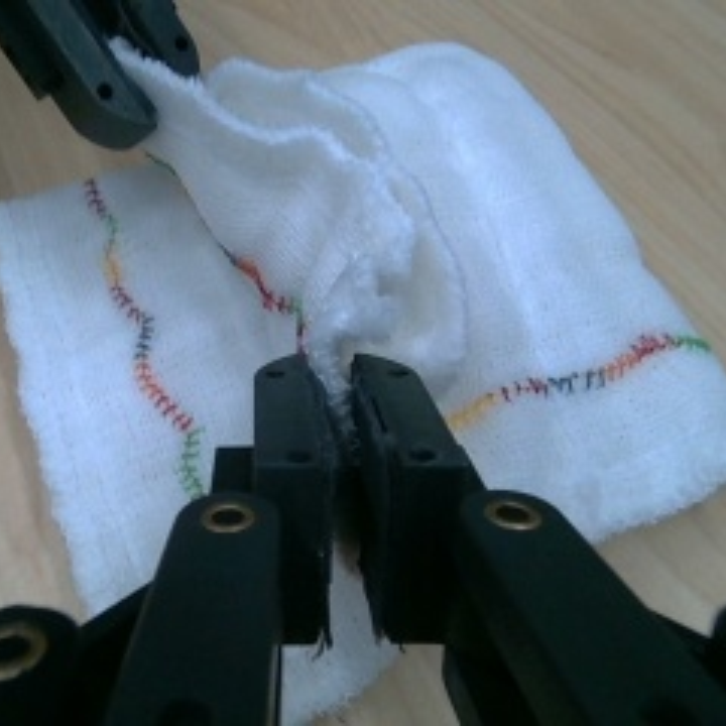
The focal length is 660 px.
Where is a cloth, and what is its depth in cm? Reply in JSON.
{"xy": [364, 210], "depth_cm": 10.4}
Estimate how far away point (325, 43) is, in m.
0.230
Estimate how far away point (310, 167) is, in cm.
10.9
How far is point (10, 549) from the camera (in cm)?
13.8
